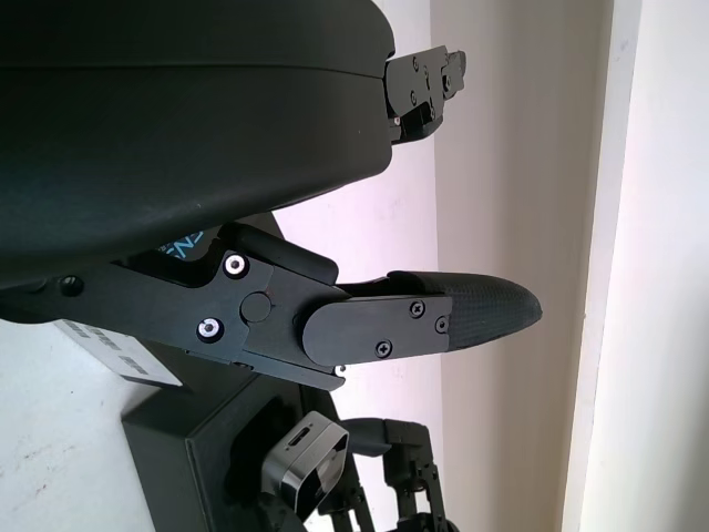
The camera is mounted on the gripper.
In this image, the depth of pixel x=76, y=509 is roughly 5.5 inches.
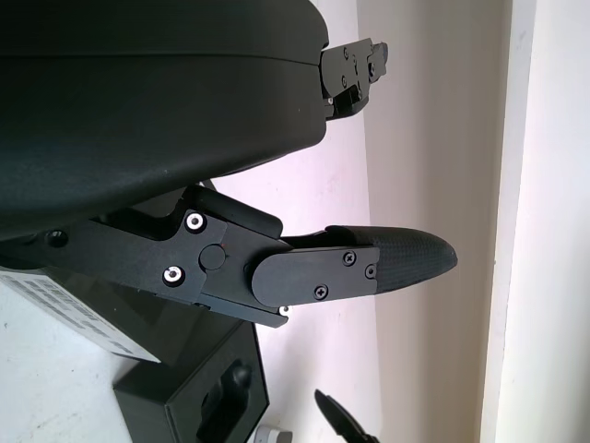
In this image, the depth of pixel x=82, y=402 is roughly 5.8 inches.
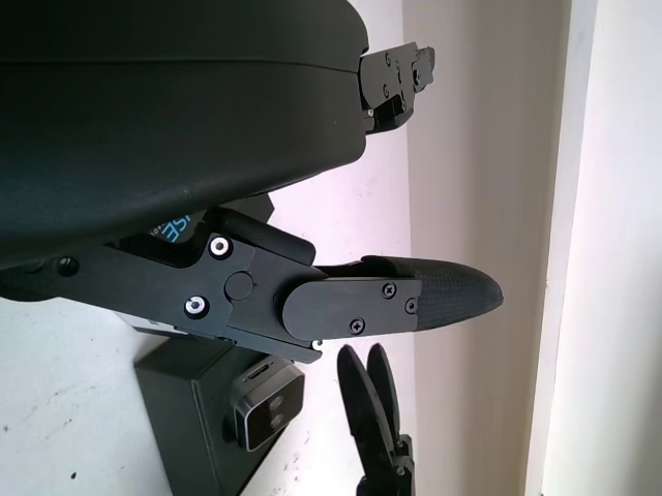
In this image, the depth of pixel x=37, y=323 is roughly 5.1 inches.
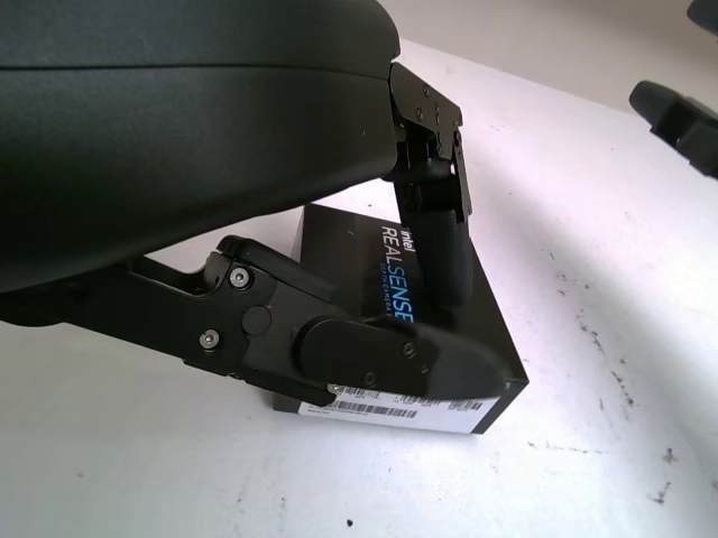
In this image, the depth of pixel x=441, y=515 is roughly 5.8 inches.
